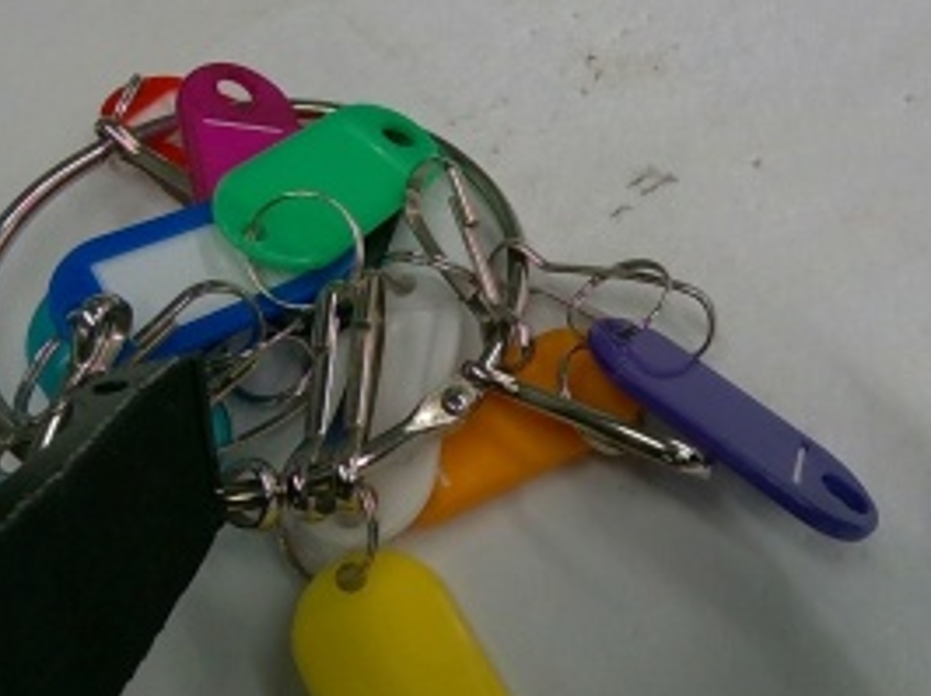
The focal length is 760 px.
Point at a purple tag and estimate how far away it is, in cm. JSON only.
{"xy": [694, 400], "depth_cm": 10.6}
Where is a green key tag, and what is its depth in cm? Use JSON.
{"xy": [313, 190], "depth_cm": 12.2}
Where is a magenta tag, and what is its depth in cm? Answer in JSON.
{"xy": [236, 113], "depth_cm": 13.4}
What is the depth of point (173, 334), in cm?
10.9
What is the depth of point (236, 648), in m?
0.104
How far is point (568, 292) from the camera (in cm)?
13.1
